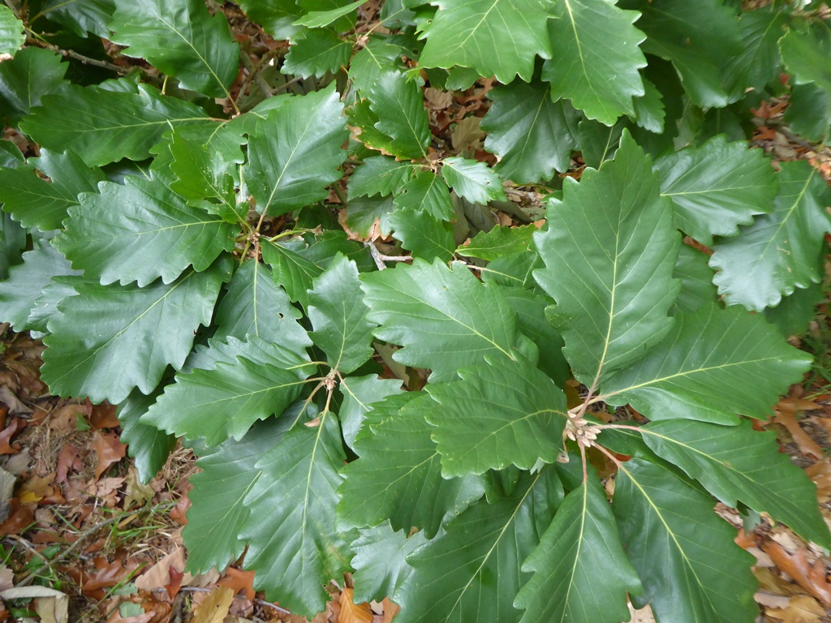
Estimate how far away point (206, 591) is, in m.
1.006
